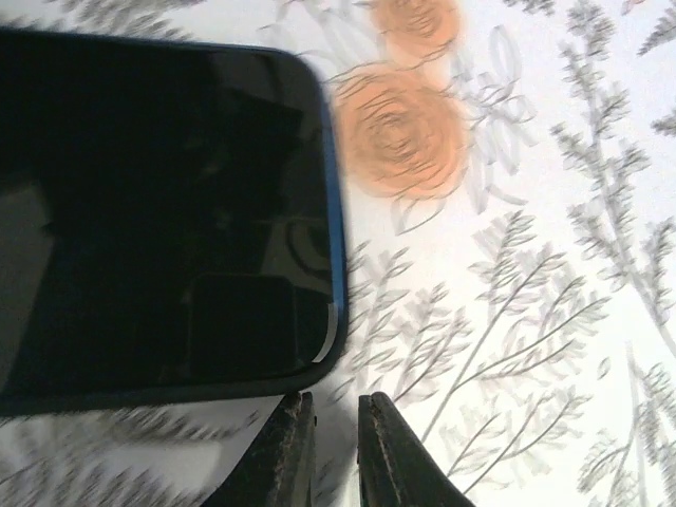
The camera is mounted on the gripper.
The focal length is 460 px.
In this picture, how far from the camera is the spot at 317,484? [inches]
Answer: Around 3.8 in.
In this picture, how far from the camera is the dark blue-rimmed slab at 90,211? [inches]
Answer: Around 3.7 in.
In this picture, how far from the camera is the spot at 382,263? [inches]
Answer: Around 4.5 in.
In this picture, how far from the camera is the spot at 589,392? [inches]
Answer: Around 4.7 in.
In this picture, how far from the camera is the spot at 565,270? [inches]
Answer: Around 5.0 in.
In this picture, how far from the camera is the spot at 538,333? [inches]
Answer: Around 4.7 in.
